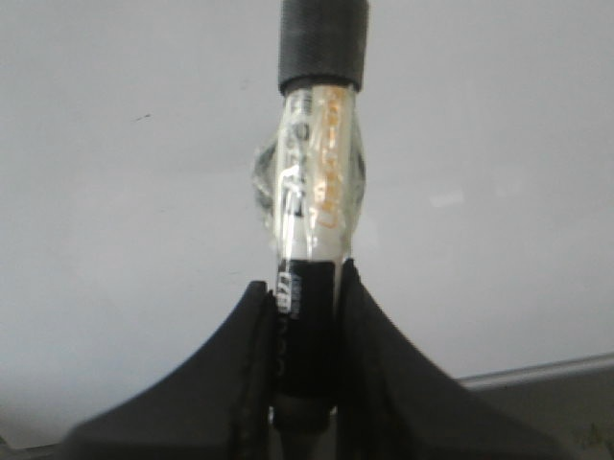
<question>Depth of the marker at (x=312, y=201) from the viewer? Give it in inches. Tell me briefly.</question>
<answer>Maybe 4.3 inches.</answer>
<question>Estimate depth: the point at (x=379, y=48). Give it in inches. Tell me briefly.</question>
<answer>9.6 inches, roughly.</answer>
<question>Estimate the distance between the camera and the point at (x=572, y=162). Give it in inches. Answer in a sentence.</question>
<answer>I'd say 11.4 inches.</answer>
